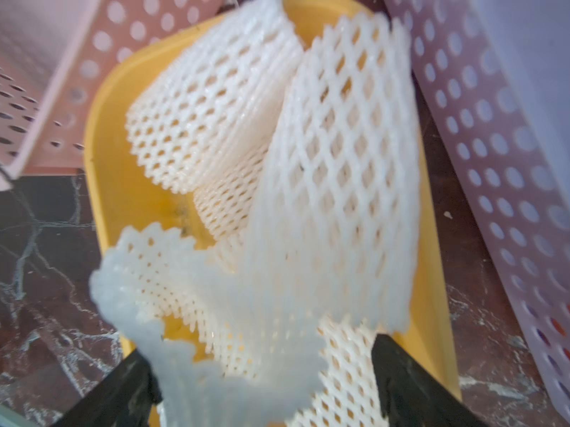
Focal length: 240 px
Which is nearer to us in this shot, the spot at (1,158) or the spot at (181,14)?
The spot at (1,158).
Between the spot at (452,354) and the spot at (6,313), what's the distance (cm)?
38.2 cm.
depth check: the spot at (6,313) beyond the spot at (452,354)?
Yes.
